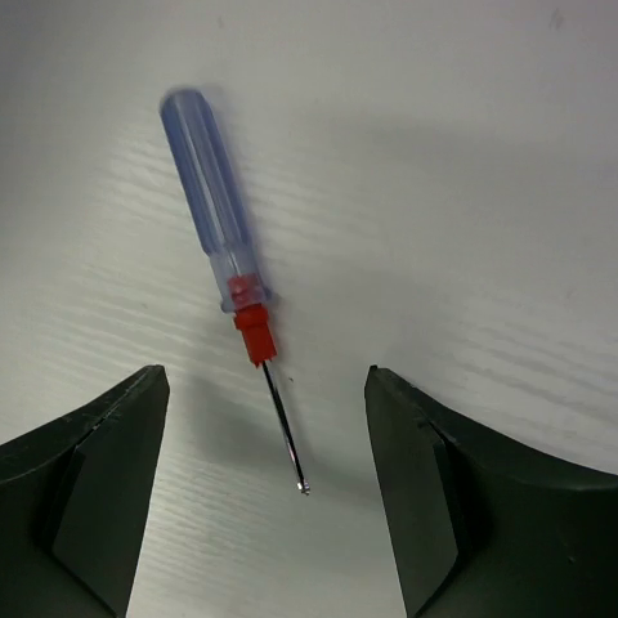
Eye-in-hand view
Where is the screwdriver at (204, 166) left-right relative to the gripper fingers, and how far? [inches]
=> Left 0.7 inches.
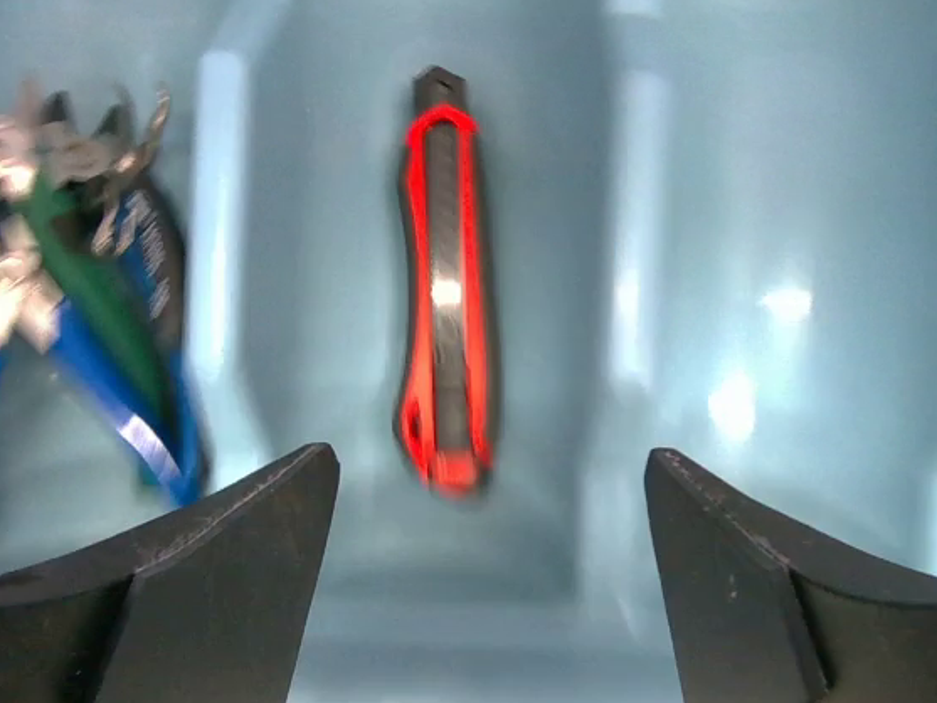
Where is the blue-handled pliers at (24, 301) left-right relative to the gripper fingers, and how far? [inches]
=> Left 6.3 inches.
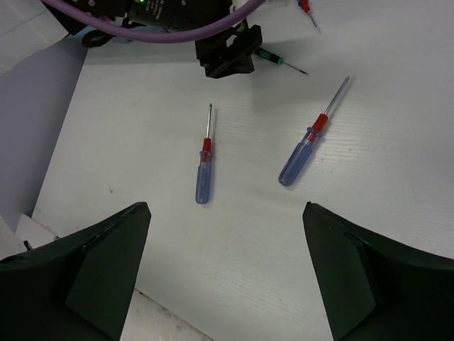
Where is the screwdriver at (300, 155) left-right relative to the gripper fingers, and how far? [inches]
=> Right 3.7 inches.
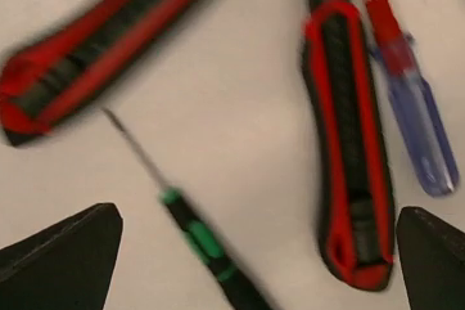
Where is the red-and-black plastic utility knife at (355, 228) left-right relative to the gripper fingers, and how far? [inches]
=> Right 1.7 inches.
